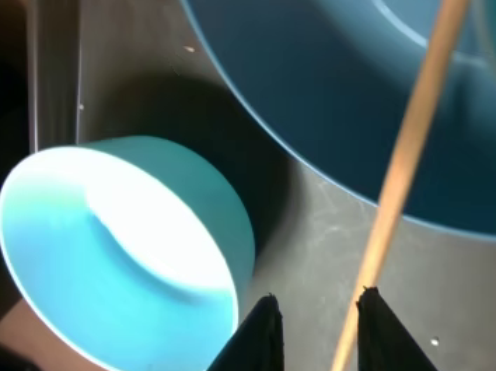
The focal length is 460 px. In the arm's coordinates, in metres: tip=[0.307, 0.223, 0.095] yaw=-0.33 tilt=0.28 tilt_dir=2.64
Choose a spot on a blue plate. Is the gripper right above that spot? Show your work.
Blue plate: at (318, 51)
Going straight down, the gripper lands at: (379, 161)
Gap right in the image: about -0.022 m
Gap up in the image: about 0.045 m
Image right, in the arm's axes = (cos(yaw), sin(yaw)) = (cos(-0.33), sin(-0.33)) = (0.946, -0.324)
Image up, in the arm's axes = (-sin(yaw), cos(yaw)) = (0.324, 0.946)
Move = gap right * image right + gap up * image up = -0.022 * (0.946, -0.324) + 0.045 * (0.324, 0.946) = (-0.006, 0.050) m
Goal = tip + move = (0.307, 0.223) + (-0.006, 0.050) = (0.301, 0.273) m
Distance to move = sqrt((-0.006)^2 + 0.050^2) = 0.050 m
Lined up (within 0.02 m)? 0.050 >= 0.02, so no
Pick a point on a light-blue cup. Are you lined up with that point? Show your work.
Light-blue cup: at (125, 226)
Going straight down, the gripper lands at: (379, 161)
Gap right in the image: about -0.134 m
Gap up in the image: about -0.054 m
Image right, in the arm's axes = (cos(yaw), sin(yaw)) = (cos(-0.33), sin(-0.33)) = (0.946, -0.324)
Image up, in the arm's axes = (-sin(yaw), cos(yaw)) = (0.324, 0.946)
Move = gap right * image right + gap up * image up = -0.134 * (0.946, -0.324) + (-0.054) * (0.324, 0.946) = (-0.144, -0.008) m
Goal = tip + move = (0.307, 0.223) + (-0.144, -0.008) = (0.163, 0.215) m
Distance to move = sqrt((-0.144)^2 + (-0.008)^2) = 0.144 m
Lined up (within 0.02 m)? 0.144 >= 0.02, so no
